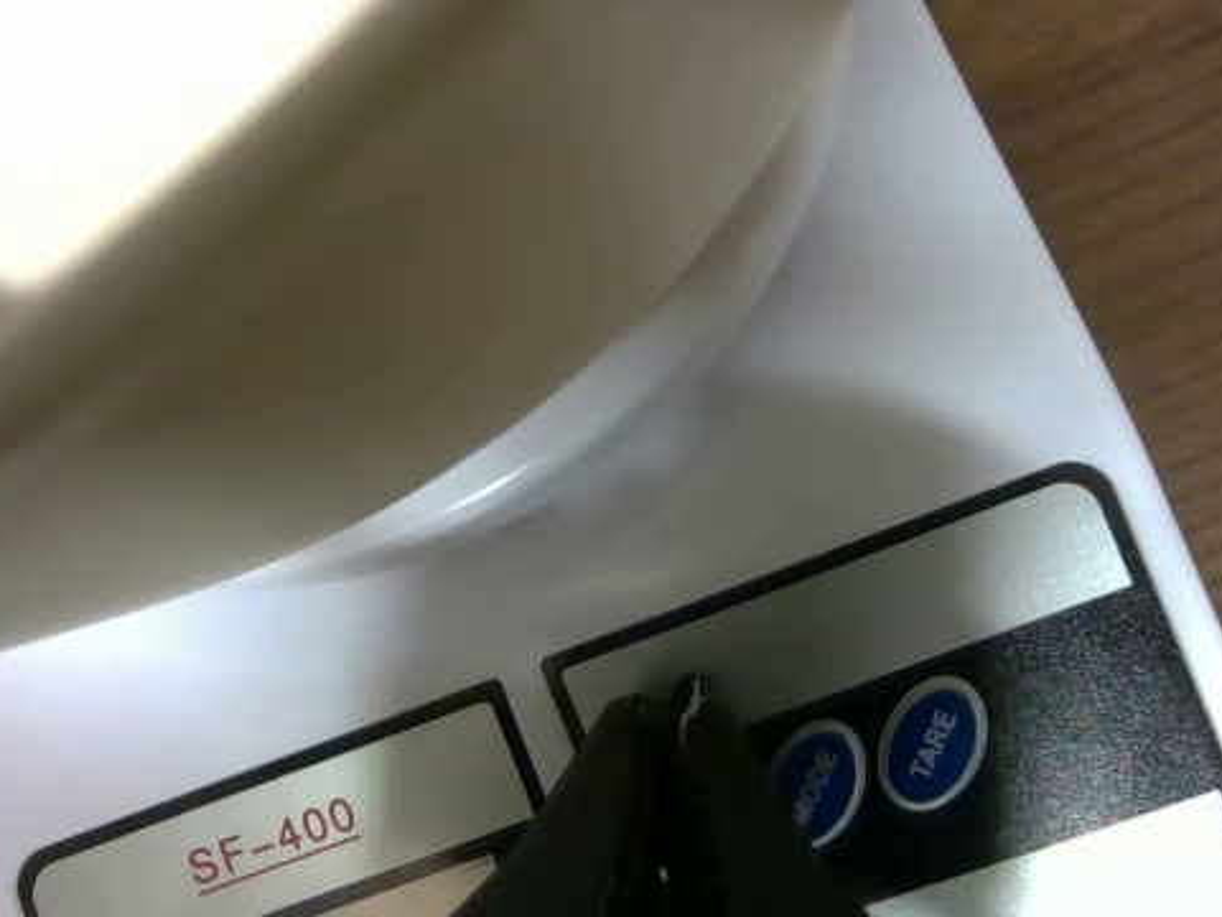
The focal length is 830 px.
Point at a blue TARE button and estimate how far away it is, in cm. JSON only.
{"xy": [933, 742], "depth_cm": 9.1}
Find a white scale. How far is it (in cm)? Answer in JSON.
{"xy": [276, 747], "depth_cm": 10.0}
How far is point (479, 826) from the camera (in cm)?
9.7
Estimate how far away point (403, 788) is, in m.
0.10
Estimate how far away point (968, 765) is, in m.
0.09
